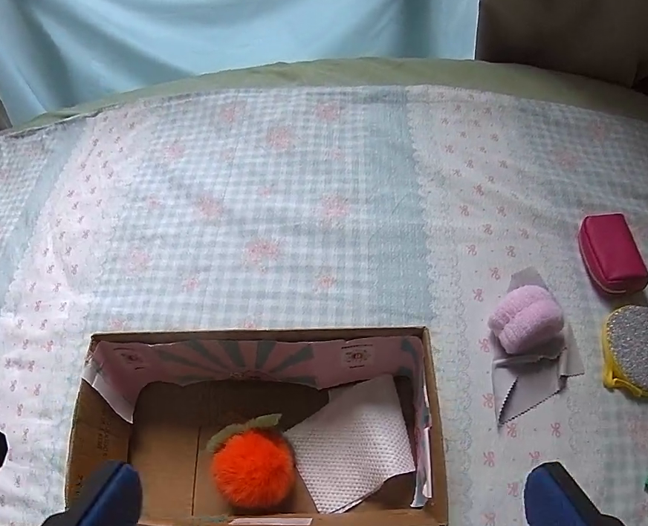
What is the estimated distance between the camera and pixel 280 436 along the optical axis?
39.7cm

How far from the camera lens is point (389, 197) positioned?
0.580m

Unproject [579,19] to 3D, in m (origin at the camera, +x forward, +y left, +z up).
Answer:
(0.646, -0.447, 0.461)

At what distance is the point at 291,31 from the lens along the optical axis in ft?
3.146

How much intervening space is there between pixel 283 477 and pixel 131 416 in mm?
176

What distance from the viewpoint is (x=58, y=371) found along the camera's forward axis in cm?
48.9

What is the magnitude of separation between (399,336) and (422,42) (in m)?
0.838

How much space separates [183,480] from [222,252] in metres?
0.277

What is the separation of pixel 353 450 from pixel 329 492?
0.150 feet

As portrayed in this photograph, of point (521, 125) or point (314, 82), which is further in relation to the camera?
point (314, 82)

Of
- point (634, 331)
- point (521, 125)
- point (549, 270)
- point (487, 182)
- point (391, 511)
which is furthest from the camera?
point (521, 125)

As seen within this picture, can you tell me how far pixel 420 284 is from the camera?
0.506 meters

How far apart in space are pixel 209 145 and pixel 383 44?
0.546m

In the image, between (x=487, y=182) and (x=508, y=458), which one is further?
(x=487, y=182)

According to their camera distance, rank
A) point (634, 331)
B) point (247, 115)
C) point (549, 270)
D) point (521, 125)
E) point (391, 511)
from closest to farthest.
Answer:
point (391, 511) < point (634, 331) < point (549, 270) < point (521, 125) < point (247, 115)

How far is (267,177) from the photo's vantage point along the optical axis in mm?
624

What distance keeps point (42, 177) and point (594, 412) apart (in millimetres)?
912

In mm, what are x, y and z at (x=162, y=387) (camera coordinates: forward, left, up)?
(456, 174, -129)

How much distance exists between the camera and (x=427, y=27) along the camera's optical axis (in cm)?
92.5

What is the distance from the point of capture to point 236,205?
60.0cm

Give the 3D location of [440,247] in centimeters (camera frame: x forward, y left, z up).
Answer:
(53.1, -13.7, 2.1)

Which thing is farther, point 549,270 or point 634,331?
point 549,270

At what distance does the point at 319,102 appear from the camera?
2.304ft
